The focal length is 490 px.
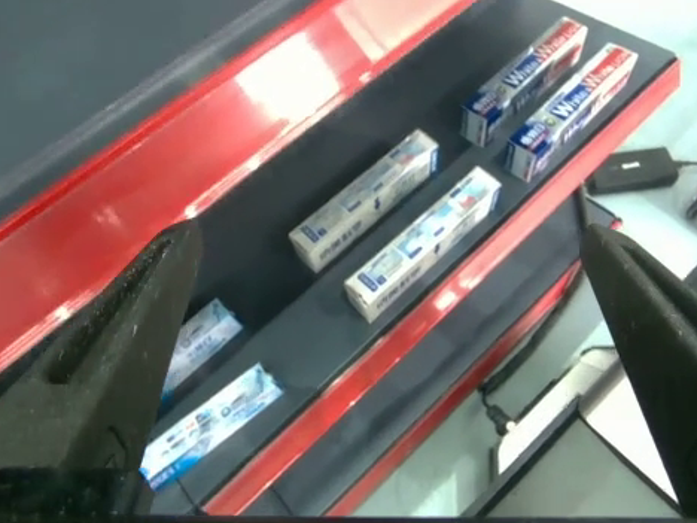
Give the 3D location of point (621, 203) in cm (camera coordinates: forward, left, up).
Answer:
(120.1, -68.3, 14.5)

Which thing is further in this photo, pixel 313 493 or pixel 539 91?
pixel 313 493

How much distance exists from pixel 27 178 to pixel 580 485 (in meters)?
0.277

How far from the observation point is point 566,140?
2.169 feet

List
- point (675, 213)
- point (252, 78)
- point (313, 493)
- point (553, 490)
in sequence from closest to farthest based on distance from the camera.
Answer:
point (252, 78) < point (553, 490) < point (313, 493) < point (675, 213)

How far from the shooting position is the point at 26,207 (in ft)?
0.564

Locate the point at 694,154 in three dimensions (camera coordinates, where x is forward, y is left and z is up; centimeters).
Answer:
(126.4, -91.5, 28.3)

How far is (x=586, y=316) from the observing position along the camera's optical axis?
1081 millimetres

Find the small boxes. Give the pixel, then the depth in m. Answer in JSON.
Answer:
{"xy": [426, 240], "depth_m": 0.562}

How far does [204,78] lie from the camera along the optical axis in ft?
0.628

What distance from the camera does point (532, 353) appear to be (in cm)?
105.1

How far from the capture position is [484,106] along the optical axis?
0.654 m

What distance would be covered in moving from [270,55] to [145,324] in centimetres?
14.2

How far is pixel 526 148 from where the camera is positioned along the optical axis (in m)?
0.611

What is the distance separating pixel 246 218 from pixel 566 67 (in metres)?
0.516

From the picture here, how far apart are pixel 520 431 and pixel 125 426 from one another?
0.810 metres

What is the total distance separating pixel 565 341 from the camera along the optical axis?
1063mm

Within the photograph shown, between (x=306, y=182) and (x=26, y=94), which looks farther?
(x=306, y=182)
